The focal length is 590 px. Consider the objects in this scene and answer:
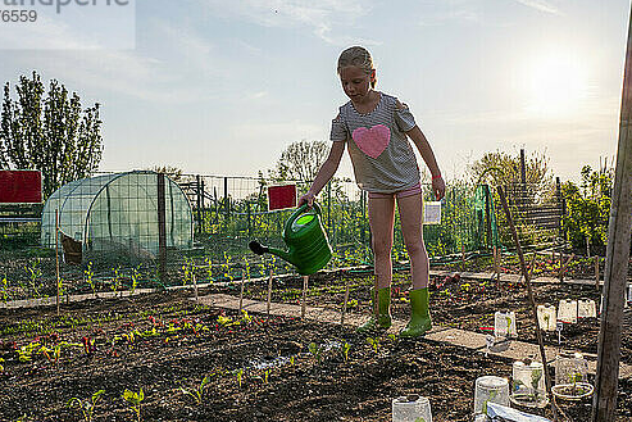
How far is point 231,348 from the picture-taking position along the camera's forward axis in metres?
3.93

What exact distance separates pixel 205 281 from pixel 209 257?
1222 mm

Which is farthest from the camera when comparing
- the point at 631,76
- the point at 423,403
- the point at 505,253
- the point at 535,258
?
the point at 505,253

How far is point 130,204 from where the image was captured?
9.14 m

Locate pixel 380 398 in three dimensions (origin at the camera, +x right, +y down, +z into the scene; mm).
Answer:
(317, 924, 2892)

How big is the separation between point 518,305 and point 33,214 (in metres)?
10.2

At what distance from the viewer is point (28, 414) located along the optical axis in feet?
9.06

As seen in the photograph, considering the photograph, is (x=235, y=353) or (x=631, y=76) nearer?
(x=631, y=76)

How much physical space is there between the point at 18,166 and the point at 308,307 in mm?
12413

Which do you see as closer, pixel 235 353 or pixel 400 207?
pixel 400 207

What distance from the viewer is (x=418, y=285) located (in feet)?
9.91

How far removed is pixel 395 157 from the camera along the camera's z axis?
2896 mm

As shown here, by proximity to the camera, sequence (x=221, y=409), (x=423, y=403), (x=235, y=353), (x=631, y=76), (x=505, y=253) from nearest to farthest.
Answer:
(x=631, y=76) < (x=423, y=403) < (x=221, y=409) < (x=235, y=353) < (x=505, y=253)

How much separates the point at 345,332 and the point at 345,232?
19.9ft

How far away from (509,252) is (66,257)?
322 inches

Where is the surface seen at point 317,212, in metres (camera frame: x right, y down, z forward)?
(0.01, 0.01, 3.00)

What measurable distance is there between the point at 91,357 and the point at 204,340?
774 millimetres

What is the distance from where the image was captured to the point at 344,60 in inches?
109

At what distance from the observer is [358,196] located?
1025 cm

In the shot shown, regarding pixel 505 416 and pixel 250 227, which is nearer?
pixel 505 416

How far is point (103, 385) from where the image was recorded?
317 cm

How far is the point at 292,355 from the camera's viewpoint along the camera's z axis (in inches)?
147

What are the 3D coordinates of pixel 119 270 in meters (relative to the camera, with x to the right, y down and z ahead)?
(-2.56, 0.77, 7.71)
